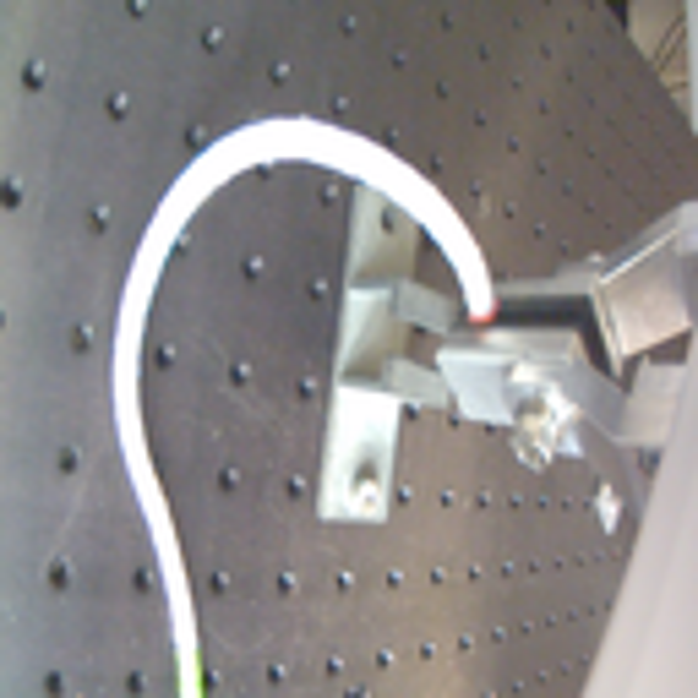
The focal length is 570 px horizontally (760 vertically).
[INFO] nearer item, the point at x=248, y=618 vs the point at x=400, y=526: The point at x=248, y=618.
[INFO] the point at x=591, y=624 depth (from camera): 30.7 centimeters.
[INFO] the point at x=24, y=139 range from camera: 12.7 centimeters.
